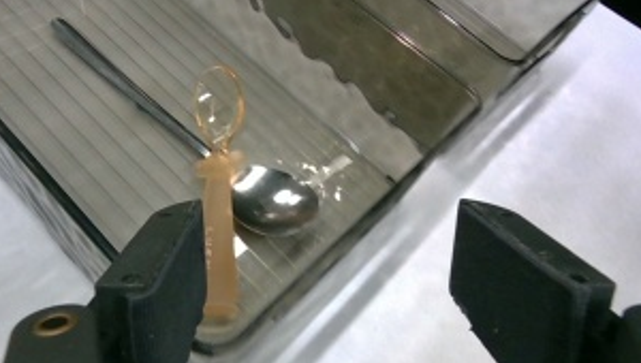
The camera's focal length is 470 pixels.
Q: Distance of the spot at pixel x=402, y=169 from the lens? I need it in cm. Roughly is fine.
A: 25 cm
Q: what is distance of the spot at pixel x=595, y=197 to the camera
I need it in cm. Roughly is fine.
A: 30 cm
Q: Quick sanity check: the spot at pixel x=99, y=18 more than 10 cm out from the camera?
A: Yes
